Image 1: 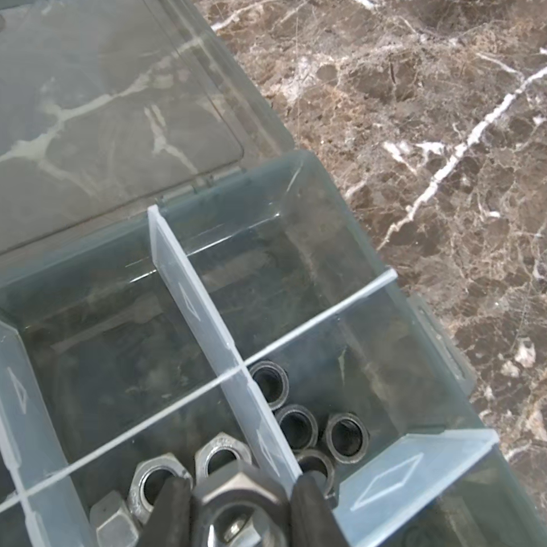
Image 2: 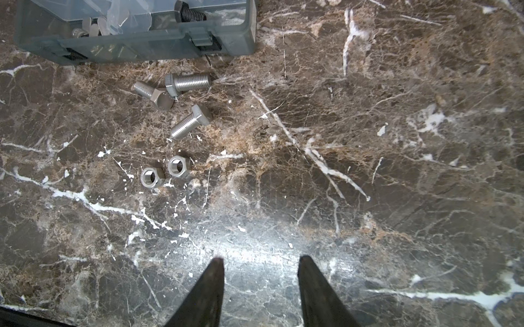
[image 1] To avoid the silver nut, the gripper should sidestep right.
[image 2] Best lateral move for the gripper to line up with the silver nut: left.
